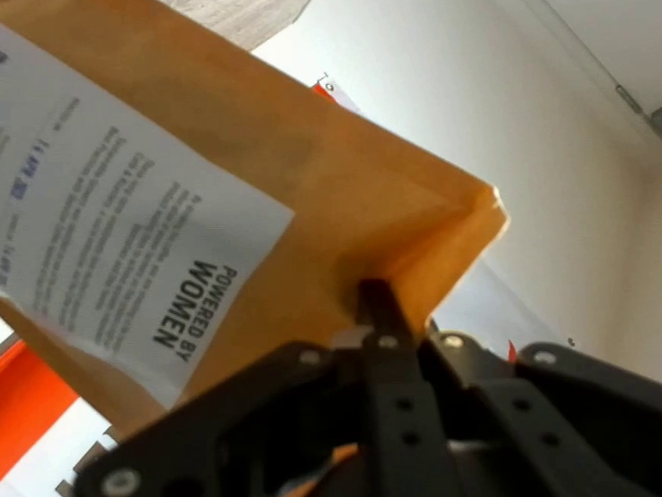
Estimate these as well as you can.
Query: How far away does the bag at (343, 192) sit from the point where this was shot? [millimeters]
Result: 158
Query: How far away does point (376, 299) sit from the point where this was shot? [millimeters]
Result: 153
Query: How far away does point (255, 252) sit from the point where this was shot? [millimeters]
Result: 156
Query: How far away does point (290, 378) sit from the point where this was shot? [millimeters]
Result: 111
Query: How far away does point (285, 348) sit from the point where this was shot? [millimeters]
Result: 122
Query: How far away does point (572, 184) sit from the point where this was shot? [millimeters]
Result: 1841
